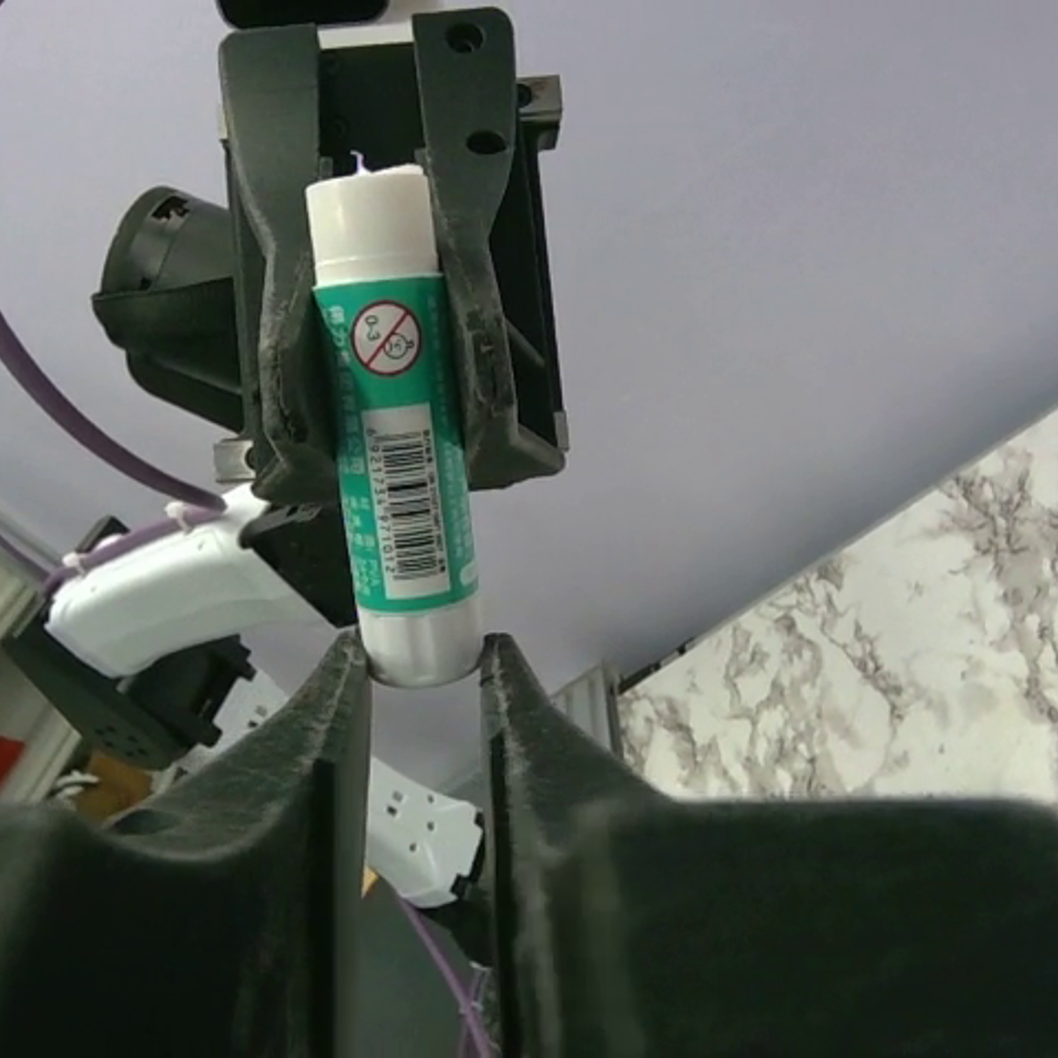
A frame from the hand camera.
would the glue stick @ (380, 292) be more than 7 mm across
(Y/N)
Y.

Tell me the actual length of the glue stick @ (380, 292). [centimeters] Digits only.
7.2

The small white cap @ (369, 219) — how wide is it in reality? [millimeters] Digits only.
16

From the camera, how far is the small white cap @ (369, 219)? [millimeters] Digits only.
112

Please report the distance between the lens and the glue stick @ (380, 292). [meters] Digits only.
0.114

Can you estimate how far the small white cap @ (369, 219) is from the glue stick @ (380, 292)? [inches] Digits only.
0.4

